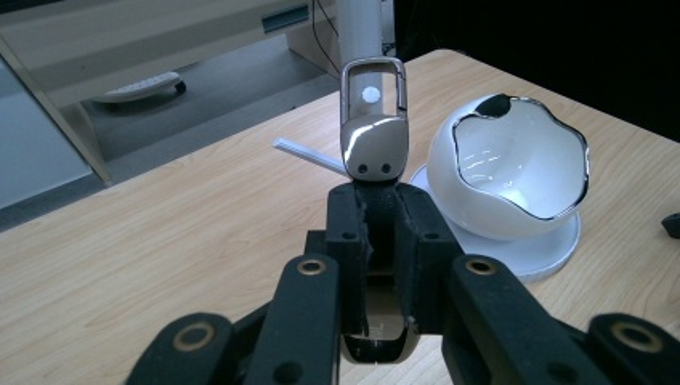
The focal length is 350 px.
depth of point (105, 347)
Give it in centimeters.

29.2

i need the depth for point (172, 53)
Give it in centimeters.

127.4

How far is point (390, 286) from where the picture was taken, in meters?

0.106

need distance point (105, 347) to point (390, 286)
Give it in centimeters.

30.2

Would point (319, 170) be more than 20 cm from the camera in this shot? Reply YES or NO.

YES

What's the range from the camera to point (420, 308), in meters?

0.082

